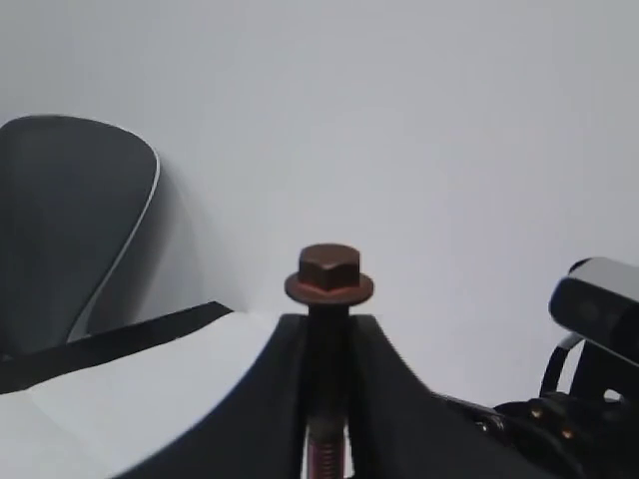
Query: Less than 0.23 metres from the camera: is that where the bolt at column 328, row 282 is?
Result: Yes.
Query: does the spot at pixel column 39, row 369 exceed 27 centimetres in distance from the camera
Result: Yes.
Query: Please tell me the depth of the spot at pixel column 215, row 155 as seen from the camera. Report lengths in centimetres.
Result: Estimated at 87.8 centimetres.
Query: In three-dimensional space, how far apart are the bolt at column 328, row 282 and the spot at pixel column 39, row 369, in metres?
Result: It's about 0.623 metres.
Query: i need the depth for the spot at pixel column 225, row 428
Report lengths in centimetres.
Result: Around 7.0 centimetres.
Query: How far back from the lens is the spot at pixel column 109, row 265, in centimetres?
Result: I'd say 86.1 centimetres.
